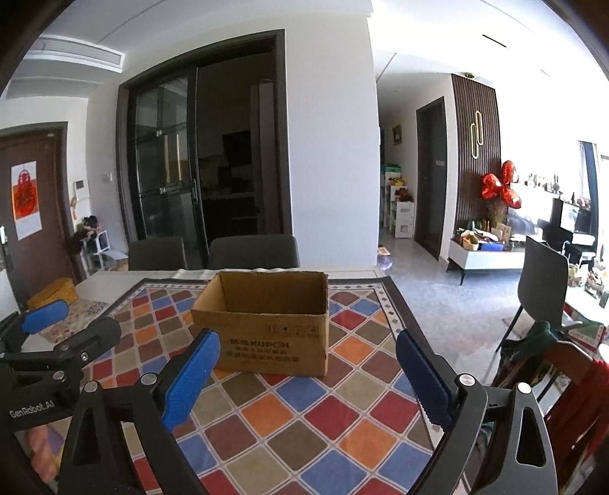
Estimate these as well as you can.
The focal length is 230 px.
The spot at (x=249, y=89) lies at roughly 1.48 meters from the camera.
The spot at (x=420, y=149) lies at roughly 2.90 meters from the camera.
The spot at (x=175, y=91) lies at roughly 1.30 meters from the camera.
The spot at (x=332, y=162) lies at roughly 1.41 meters from the camera.
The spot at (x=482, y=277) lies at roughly 2.19 meters from the camera.
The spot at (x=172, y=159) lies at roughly 1.53 meters from the camera.
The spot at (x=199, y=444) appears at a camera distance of 0.25 meters.
